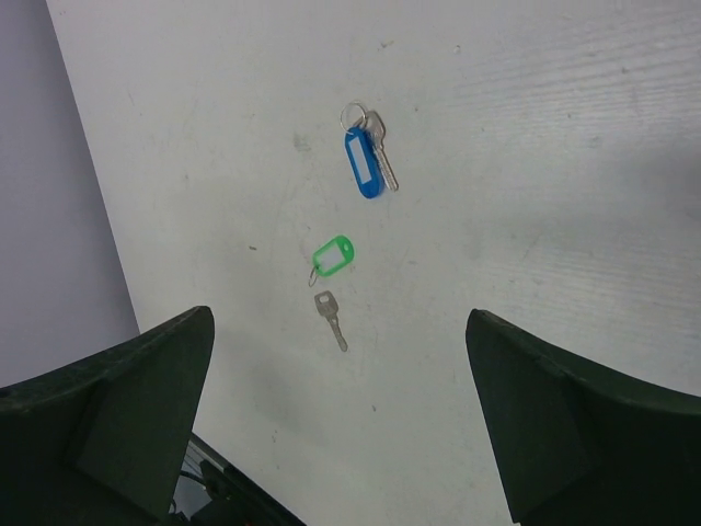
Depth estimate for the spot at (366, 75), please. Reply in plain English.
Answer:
About 10.5 inches.
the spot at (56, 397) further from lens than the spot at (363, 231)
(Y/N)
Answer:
N
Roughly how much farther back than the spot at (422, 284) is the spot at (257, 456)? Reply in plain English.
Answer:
It's 10.4 inches deeper.
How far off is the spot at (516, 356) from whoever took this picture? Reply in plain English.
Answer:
About 4.2 inches from the camera.
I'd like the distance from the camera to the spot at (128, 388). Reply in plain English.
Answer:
The camera is 3.5 inches from the spot at (128, 388).
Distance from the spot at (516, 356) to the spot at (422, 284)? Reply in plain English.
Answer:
7.1 inches or so.
